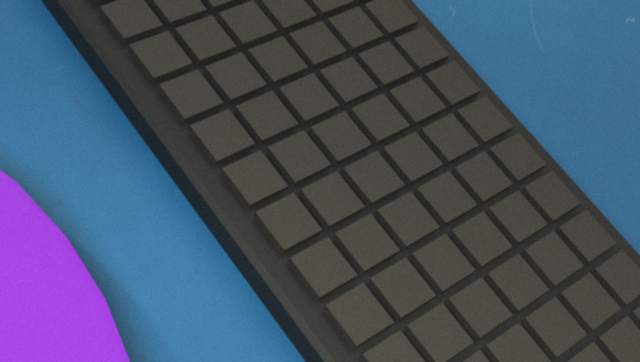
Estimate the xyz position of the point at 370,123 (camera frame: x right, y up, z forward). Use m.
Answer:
(0.018, 0.021, 0.355)

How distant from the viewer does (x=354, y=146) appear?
1.137 ft

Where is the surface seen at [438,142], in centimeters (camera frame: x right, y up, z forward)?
(4.3, 1.4, 35.9)

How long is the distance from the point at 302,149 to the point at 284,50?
44 mm

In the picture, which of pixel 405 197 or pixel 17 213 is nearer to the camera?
pixel 17 213

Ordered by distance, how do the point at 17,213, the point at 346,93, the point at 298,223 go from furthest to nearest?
1. the point at 346,93
2. the point at 298,223
3. the point at 17,213

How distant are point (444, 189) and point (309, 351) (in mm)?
79

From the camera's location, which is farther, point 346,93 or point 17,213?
point 346,93

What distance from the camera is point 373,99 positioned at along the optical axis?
0.361 metres

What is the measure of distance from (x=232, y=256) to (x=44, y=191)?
0.064m

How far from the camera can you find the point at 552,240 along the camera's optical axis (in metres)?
0.349

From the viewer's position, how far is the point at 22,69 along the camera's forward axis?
13.59 inches

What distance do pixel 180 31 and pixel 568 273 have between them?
0.524 feet

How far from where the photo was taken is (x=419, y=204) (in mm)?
341

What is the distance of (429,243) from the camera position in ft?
1.092

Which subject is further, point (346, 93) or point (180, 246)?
point (346, 93)

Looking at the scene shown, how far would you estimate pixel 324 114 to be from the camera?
1.159 feet

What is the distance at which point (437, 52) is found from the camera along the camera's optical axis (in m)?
0.384

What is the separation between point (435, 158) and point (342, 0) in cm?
7.7

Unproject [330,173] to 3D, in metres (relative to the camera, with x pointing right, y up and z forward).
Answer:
(0.004, 0.002, 0.341)

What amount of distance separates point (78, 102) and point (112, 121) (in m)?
0.014

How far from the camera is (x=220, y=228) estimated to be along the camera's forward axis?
0.322 metres

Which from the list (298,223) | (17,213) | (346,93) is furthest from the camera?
(346,93)
